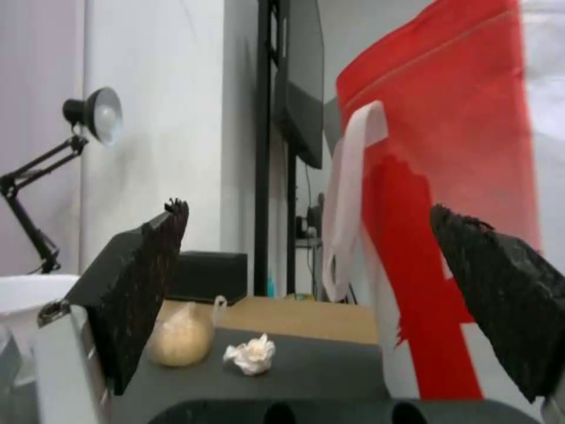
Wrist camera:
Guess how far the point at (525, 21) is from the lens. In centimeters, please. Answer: 16.6 cm.
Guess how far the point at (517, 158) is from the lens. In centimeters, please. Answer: 16.0 cm.
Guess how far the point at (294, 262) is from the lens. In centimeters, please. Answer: 155.2 cm.
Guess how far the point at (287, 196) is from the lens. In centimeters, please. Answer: 149.6 cm.
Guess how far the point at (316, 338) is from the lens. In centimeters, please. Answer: 54.4 cm.
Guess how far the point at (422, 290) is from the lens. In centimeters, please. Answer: 19.7 cm.
